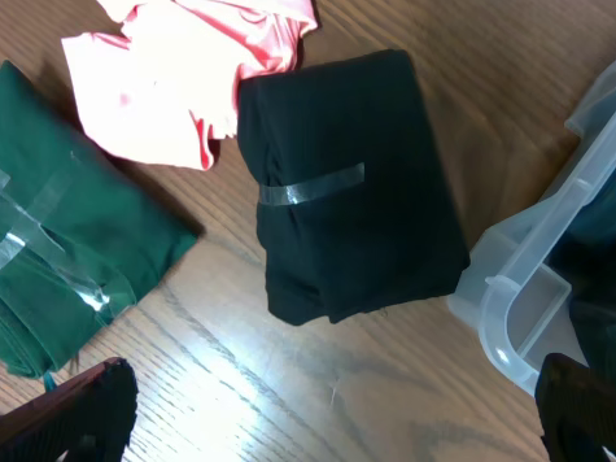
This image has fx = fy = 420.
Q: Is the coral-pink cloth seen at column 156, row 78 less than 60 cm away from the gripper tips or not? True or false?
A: True
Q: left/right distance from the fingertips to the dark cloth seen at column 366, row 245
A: Right 1.0 in
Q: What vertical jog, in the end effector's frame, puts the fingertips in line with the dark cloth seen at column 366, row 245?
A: Down 2.2 in
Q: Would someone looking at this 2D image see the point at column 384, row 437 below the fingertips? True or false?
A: True
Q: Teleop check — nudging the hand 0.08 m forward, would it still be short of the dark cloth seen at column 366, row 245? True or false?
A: True
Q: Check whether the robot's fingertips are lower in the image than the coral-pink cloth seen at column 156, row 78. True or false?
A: True
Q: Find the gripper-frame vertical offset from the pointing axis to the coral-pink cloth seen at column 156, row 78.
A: Up 1.5 in
